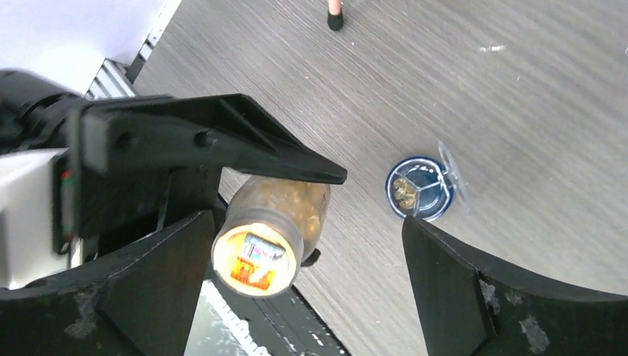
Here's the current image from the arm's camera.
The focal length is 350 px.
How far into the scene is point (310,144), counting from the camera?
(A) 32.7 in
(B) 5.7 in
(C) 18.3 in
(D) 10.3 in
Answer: (C) 18.3 in
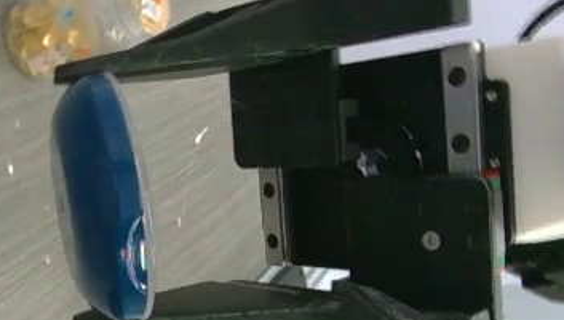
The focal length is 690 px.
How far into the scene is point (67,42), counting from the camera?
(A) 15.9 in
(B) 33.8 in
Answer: (A) 15.9 in
